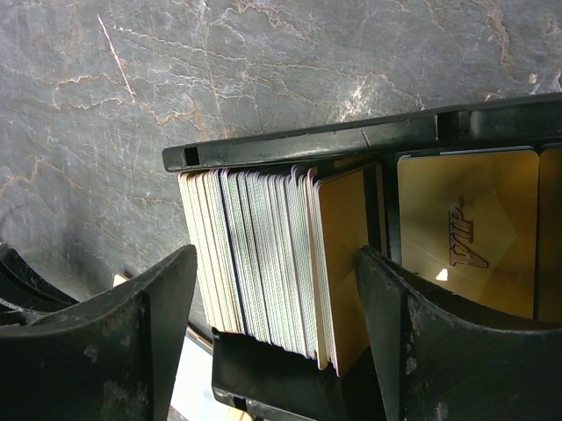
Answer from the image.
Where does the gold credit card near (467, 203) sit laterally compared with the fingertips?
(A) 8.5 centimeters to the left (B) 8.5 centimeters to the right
(B)
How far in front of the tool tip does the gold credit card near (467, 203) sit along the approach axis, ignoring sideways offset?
1.6 centimeters
